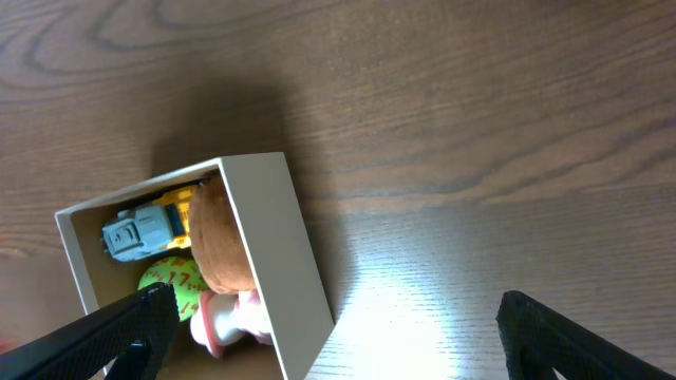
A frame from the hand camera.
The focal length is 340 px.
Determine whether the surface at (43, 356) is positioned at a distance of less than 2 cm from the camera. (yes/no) No.
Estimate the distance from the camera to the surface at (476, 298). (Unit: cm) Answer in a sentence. Relative to the camera, the surface at (476, 298) sits at a depth of 30 cm.
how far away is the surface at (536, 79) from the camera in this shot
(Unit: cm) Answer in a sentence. The surface at (536, 79) sits 27 cm from the camera.
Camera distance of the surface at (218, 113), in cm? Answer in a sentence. From where the picture was taken, the surface at (218, 113) is about 36 cm away.
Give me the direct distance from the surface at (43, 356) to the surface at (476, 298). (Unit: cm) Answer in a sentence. As the crow flies, the surface at (43, 356) to the surface at (476, 298) is 31 cm.
